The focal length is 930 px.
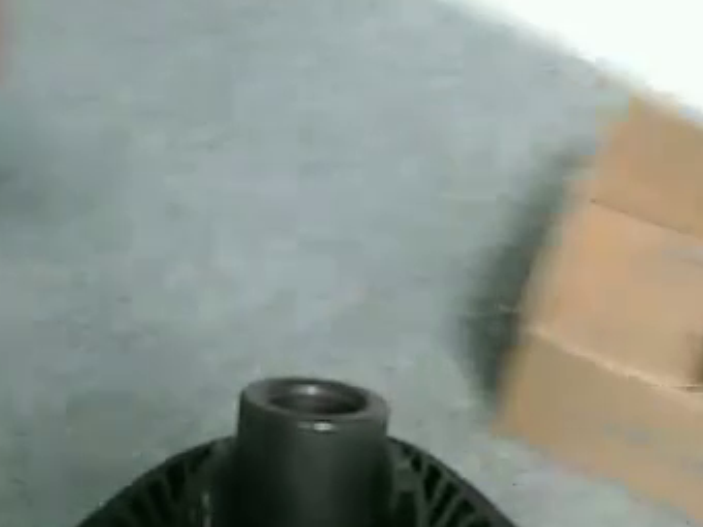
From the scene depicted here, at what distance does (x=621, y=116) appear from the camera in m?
0.38

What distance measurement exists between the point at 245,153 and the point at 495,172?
0.11 m

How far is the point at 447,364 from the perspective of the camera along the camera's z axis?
32.0cm

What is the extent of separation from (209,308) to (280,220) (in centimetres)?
5.7

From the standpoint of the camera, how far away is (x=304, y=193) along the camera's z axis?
37.8 centimetres

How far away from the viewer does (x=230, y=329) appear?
1.039 ft

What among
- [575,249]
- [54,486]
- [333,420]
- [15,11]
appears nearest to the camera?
[333,420]

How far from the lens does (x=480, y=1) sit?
1.741 ft

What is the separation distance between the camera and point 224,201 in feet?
1.20

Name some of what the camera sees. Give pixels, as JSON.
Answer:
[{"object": "black sleeve", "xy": [300, 414]}]

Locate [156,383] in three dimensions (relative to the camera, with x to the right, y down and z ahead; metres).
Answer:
(-0.062, 0.038, 0.295)

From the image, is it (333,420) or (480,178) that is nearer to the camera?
(333,420)

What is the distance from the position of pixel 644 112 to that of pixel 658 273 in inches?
2.57

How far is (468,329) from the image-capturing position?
0.34 meters

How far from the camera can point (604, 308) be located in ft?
1.16

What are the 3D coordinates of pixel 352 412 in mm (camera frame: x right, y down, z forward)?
(0, 20, 123)

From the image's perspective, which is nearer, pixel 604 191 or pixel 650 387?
pixel 650 387

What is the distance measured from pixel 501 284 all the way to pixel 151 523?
0.26 metres
